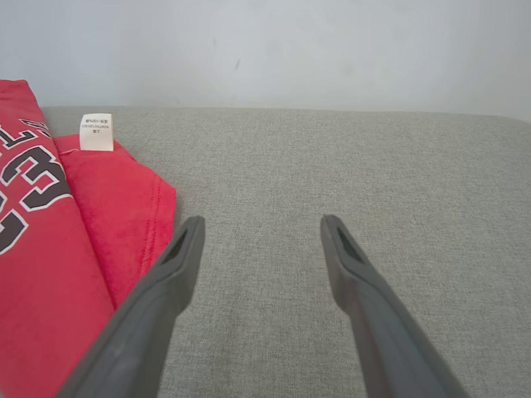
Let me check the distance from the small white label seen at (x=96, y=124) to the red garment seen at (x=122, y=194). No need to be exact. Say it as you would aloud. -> Seven centimetres.
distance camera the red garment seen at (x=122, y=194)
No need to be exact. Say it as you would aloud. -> Twenty-one centimetres.
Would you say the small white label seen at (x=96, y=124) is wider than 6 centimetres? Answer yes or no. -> No.
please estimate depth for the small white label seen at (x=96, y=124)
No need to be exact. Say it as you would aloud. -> Twenty-three centimetres.
